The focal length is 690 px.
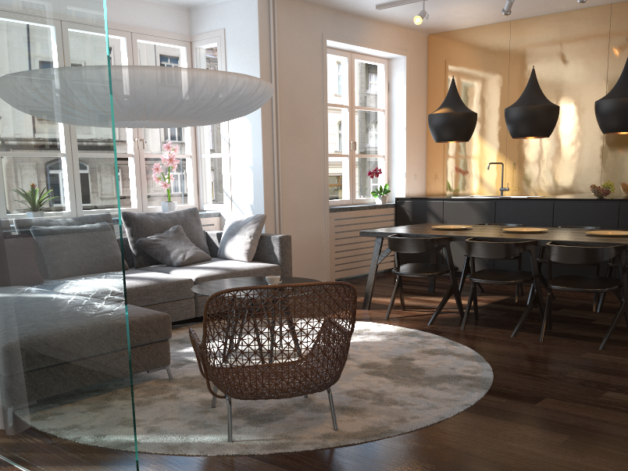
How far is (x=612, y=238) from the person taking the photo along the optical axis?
4.88m

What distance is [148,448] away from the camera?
2.89m

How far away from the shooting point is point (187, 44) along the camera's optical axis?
23.1 ft

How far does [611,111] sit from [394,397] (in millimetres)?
2749

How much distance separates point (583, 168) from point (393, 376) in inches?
178

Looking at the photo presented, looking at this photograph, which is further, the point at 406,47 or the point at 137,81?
the point at 406,47

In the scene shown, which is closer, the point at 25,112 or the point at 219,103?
the point at 25,112

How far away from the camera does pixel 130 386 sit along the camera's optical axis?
2.15 m

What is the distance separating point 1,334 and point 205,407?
3.61 feet

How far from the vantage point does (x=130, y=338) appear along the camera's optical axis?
367 centimetres

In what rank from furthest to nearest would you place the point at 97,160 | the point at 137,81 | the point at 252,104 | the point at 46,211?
the point at 252,104 → the point at 137,81 → the point at 46,211 → the point at 97,160

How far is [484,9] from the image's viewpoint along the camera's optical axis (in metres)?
7.35

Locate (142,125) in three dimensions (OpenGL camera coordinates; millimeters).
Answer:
(-994, 632, -4096)

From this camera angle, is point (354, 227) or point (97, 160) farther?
point (354, 227)

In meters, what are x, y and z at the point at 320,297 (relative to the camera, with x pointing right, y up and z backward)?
(0.03, -0.26, -2.88)

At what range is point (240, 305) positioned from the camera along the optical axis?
4.22 metres

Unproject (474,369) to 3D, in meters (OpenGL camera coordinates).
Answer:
(0.95, -0.79, -4.01)

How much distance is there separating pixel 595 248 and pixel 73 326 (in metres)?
3.35

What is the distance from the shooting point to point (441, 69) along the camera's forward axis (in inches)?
334

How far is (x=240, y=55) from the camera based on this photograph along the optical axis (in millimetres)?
6651

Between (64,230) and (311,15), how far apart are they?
5.19m

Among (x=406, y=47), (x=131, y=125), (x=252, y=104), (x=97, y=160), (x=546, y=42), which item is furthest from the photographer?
(x=406, y=47)

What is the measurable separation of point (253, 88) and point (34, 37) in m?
1.41
